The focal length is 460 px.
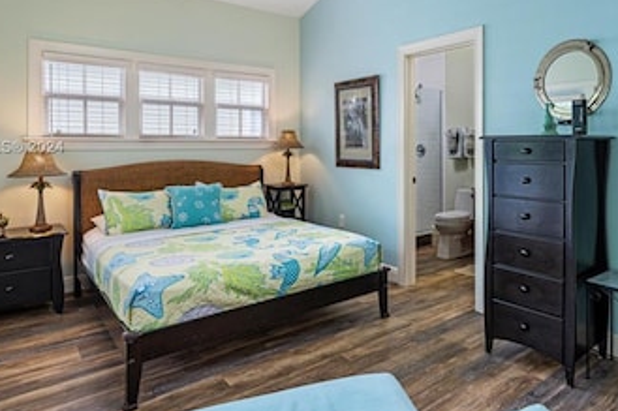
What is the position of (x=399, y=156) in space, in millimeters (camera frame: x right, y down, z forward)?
(841, -446, 4089)

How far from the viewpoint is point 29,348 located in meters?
3.58

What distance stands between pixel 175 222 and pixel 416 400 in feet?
8.95

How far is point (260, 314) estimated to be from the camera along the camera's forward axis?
10.1ft

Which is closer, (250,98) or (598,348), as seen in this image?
(598,348)

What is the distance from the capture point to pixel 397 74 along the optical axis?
4.00 m

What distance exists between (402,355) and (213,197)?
7.92 feet

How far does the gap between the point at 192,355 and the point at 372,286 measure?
1.22 metres

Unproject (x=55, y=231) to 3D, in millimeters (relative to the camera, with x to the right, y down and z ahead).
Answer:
(-1867, 157, 4264)

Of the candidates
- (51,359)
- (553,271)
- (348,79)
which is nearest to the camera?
(553,271)

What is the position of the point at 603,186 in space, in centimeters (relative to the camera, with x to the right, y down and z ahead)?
(176, -10, 242)

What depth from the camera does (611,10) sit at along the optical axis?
2.27 metres

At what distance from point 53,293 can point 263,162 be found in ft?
7.26

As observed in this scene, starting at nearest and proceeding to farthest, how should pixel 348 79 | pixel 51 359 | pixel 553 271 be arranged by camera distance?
pixel 553 271, pixel 51 359, pixel 348 79

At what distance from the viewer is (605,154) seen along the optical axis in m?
2.38

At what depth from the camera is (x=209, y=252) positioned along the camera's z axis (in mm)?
3387

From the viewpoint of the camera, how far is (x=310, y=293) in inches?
128

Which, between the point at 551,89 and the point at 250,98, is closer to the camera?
the point at 551,89

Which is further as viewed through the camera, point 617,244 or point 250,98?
point 250,98

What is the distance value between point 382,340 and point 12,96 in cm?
359

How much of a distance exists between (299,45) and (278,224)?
235 cm

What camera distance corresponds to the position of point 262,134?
18.0 ft

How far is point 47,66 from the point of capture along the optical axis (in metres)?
4.51
